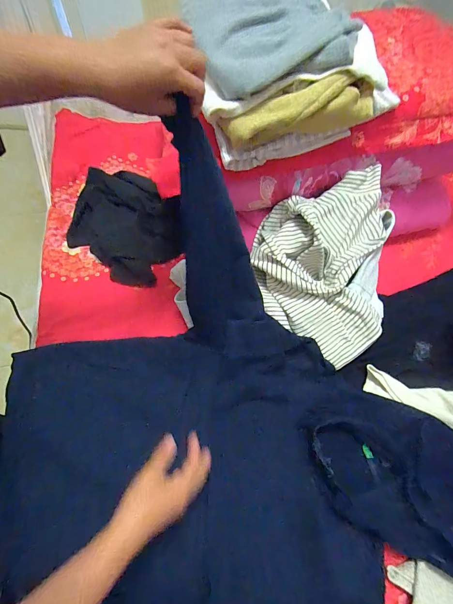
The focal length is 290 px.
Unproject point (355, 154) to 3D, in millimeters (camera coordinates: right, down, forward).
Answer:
(246, -281, 558)

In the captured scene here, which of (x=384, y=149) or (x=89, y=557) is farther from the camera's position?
(x=384, y=149)

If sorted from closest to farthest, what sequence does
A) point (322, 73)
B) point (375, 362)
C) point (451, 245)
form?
point (322, 73)
point (375, 362)
point (451, 245)

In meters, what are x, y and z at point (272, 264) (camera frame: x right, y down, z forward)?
(0.084, -0.069, 0.541)

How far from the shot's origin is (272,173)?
54.1 centimetres

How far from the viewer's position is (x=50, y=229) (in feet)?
2.242

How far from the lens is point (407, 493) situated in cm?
48.1

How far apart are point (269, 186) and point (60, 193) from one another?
0.545 meters

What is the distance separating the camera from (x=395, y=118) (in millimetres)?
521

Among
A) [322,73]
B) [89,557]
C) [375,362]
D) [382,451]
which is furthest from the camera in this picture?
[375,362]

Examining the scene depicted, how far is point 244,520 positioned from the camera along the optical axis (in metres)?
0.477

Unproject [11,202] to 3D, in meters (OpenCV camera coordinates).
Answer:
(-1.016, -0.470, 1.385)

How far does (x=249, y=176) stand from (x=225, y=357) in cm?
33.8

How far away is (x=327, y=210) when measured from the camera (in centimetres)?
56.3

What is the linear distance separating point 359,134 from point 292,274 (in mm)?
278

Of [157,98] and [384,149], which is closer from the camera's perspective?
[157,98]

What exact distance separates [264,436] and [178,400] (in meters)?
0.174

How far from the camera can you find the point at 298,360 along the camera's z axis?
0.558 meters

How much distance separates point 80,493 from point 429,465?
1.916 ft

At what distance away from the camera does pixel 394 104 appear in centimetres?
50.6

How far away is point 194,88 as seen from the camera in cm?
30.3

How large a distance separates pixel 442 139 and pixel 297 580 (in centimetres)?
77.8

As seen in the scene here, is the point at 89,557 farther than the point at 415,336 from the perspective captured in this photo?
No
